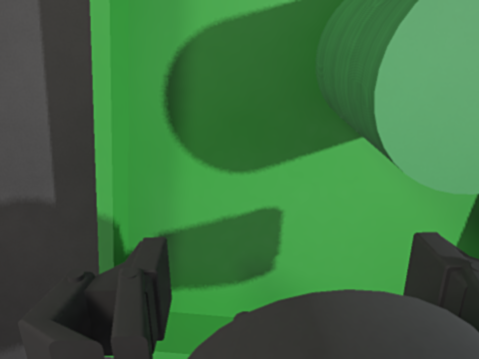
tool-frame up/down offset to the tray @ (257, 166): 2.0 centimeters up
TCP to the tray @ (257, 166) along tool axis: 4.9 centimeters
lateral correction for the tray @ (257, 166): 0.7 centimeters left
